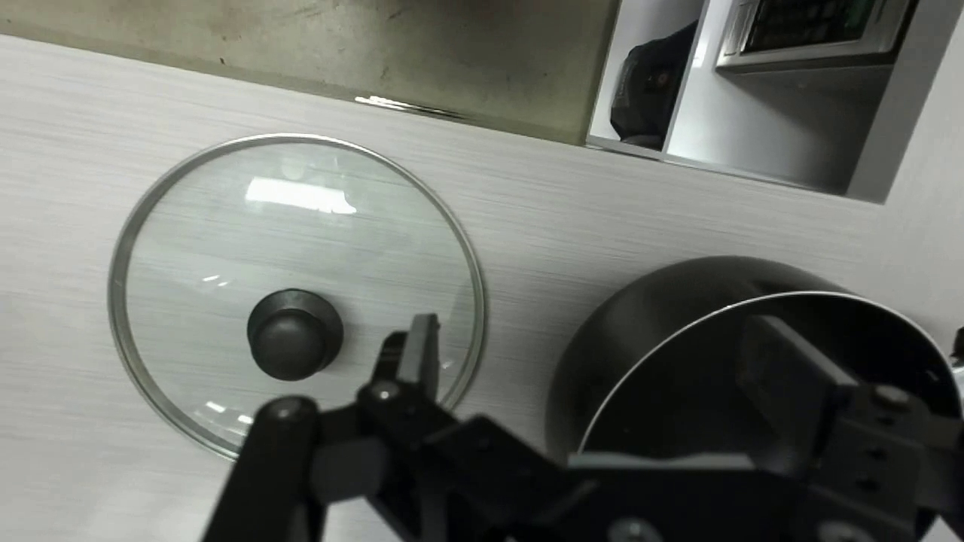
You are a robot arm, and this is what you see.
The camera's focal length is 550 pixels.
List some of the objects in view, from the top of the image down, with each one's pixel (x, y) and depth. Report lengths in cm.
- glass pot lid: [256, 270]; 37.1 cm
- black cooking pot: [651, 373]; 39.9 cm

